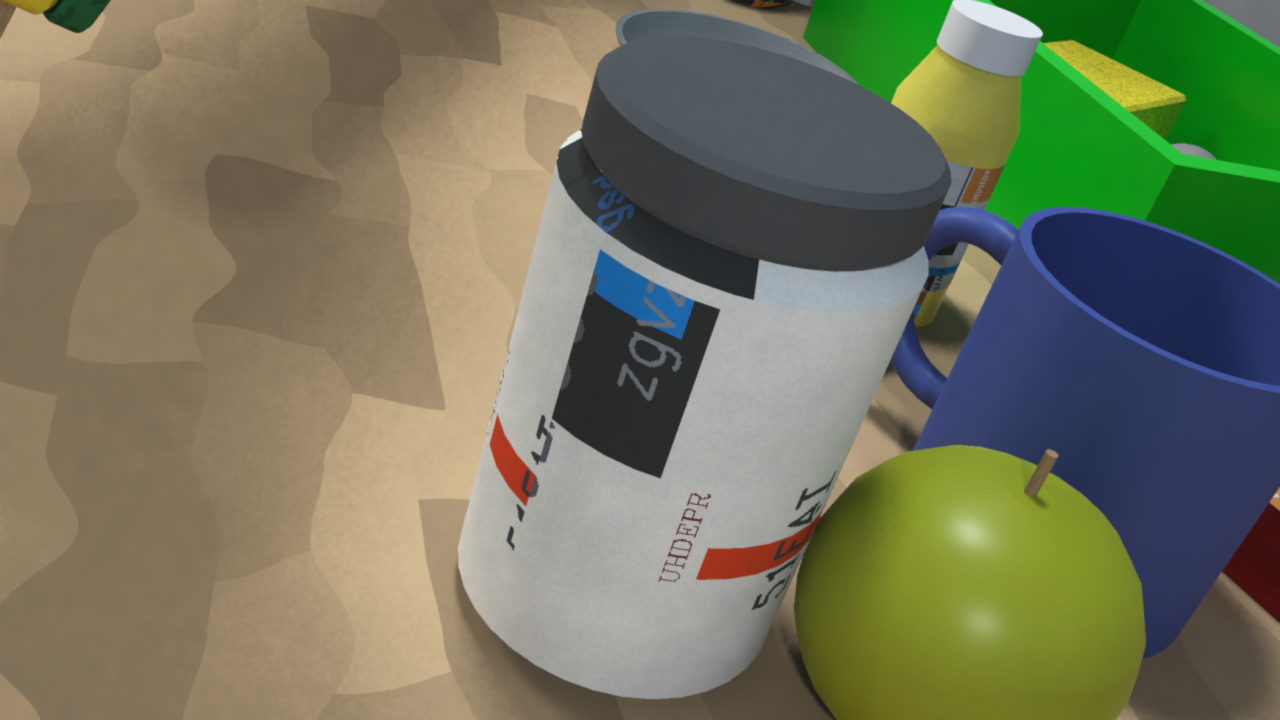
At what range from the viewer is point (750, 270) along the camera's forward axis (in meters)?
0.210

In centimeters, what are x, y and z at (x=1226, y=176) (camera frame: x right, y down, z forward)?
(20.0, -6.3, 43.7)

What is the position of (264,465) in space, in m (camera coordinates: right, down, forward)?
(-0.087, 0.025, 0.297)

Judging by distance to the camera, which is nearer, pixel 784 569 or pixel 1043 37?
pixel 784 569

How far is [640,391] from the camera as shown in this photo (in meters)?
0.223

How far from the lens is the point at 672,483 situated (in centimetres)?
23.0

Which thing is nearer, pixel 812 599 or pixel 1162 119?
pixel 812 599

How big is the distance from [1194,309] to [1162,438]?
0.078m

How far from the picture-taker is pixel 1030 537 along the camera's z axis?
0.242 metres

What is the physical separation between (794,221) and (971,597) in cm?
8.1

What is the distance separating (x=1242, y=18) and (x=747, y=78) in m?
3.475

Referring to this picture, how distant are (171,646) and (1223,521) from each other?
0.765ft

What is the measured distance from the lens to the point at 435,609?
0.274 metres

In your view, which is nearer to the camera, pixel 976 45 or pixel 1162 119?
pixel 976 45

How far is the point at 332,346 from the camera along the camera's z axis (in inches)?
13.53

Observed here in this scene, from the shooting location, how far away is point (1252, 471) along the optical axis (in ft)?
0.951

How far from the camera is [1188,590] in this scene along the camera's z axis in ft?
1.025

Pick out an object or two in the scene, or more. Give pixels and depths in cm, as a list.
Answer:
- mug (1118, 390): 28.4 cm
